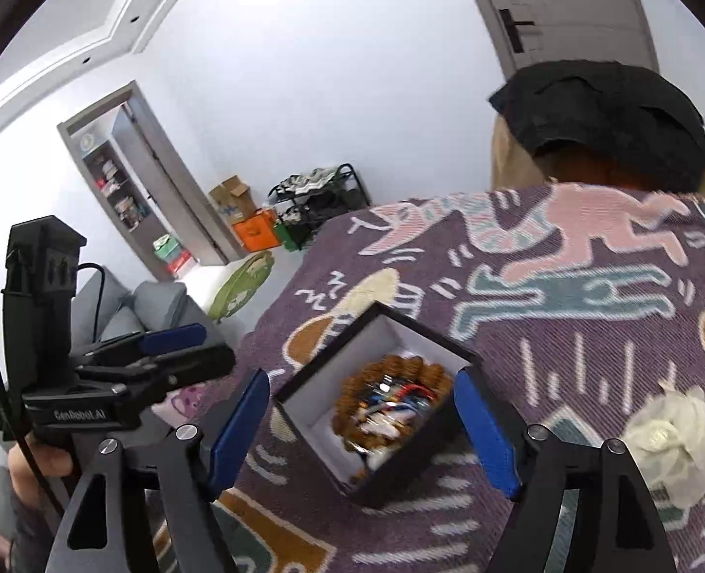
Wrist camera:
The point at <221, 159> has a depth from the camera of 216.7cm.
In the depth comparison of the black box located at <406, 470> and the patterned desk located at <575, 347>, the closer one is the black box.
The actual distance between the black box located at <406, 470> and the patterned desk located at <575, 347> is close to 16.0cm.
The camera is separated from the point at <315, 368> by 22.6cm.
